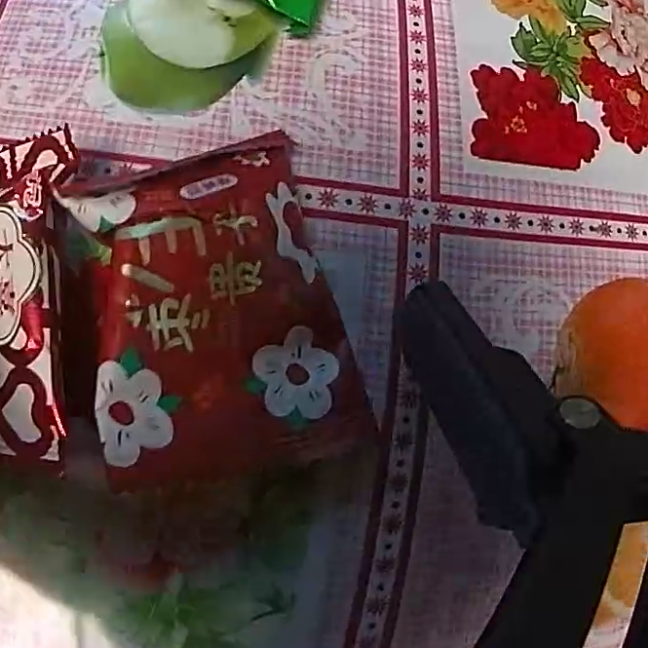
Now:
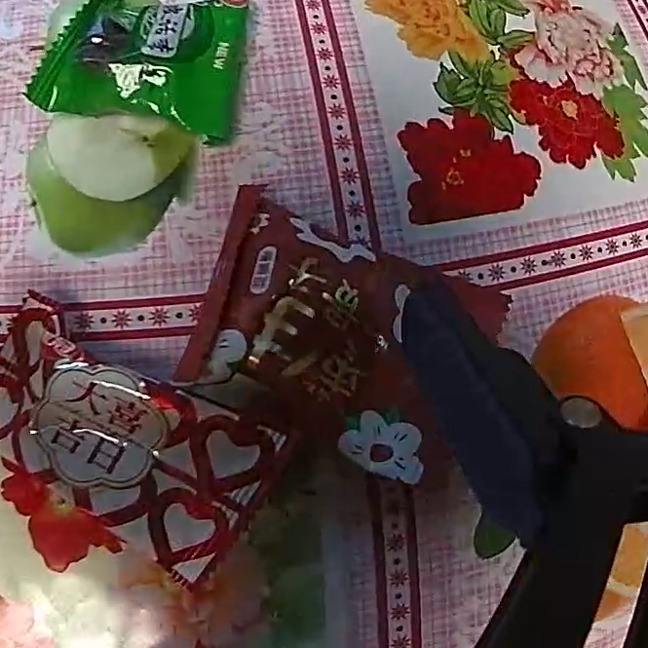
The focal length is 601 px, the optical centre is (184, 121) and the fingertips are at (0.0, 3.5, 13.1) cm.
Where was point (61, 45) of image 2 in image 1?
out of view
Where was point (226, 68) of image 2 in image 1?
out of view
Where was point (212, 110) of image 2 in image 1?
[301, 0]
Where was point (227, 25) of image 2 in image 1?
out of view
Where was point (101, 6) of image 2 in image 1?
out of view
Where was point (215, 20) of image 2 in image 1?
out of view
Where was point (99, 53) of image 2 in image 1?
out of view
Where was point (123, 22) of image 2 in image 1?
out of view
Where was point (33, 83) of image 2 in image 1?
out of view
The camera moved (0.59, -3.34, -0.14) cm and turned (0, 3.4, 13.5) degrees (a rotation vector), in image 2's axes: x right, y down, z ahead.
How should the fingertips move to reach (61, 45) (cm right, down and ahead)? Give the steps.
Match in image 1: out of view, so can't triangulate
Depth ≈ 16.3 cm
Right of the camera = (x - centre x) × depth / focal length = (61 - 184) × 16.3 / 601 = -3.3 cm
Down from the camera = (y - centre y) × depth / focal length = (45 - 121) × 16.3 / 601 = -2.1 cm
Offset = (right, down, depth) - fingertips = (-3.3, -2.1, 16.3) - (0.0, 3.5, 13.1) = (-3.3, -5.6, 3.2) cm
Is that point where the fingertips would close? no
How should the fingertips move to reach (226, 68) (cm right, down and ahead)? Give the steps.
Match in image 1: out of view, so can't triangulate
Depth ≈ 15.6 cm
Right of the camera = (x - centre x) × depth / focal length = (226 - 184) × 15.6 / 601 = 1.1 cm
Down from the camera = (y - centre y) × depth / focal length = (68 - 121) × 15.6 / 601 = -1.4 cm
Offset = (right, down, depth) - fingertips = (1.1, -1.4, 15.6) - (0.0, 3.5, 13.1) = (1.1, -4.9, 2.5) cm
Is that point where the fingertips would close? no
